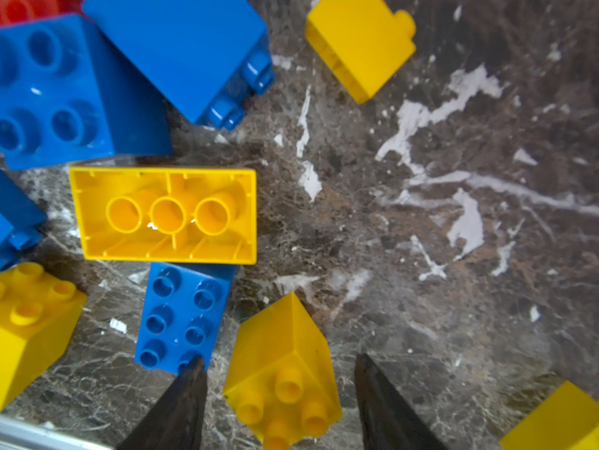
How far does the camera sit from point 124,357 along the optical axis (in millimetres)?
126

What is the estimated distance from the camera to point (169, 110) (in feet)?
0.324

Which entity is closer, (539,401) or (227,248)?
(227,248)

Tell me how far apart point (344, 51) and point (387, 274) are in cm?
8.7

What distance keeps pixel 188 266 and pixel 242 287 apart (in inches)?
1.16

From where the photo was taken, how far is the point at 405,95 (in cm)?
10.3

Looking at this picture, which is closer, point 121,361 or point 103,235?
point 103,235

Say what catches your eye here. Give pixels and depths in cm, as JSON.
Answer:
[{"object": "yellow brick", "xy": [282, 342], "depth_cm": 9.1}]

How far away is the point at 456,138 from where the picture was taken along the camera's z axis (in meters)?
0.108

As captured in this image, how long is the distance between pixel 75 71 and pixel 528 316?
7.80 inches

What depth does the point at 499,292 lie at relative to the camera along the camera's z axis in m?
0.127

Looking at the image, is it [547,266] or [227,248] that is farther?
[547,266]

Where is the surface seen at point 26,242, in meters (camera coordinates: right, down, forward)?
(-0.117, 0.007, 0.098)

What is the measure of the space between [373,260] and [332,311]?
0.031 meters

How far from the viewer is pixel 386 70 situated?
0.284 feet

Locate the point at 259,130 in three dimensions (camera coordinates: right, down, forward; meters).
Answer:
(-0.017, -0.036, 0.102)

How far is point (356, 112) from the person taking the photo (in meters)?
0.103

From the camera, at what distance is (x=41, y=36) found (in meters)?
0.057
